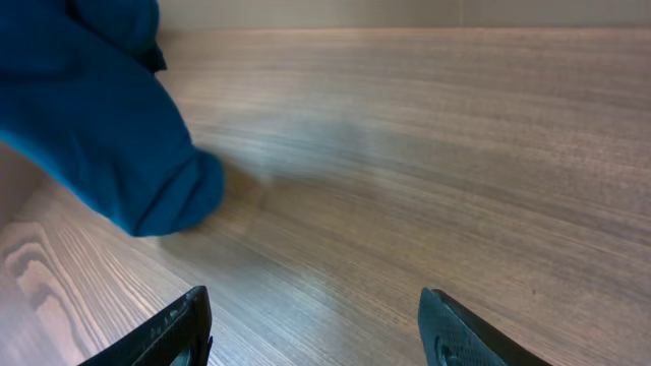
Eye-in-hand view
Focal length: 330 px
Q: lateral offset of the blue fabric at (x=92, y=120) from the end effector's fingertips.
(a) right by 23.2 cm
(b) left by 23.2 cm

b

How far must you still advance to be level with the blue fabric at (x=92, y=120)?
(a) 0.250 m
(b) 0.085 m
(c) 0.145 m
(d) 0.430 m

a

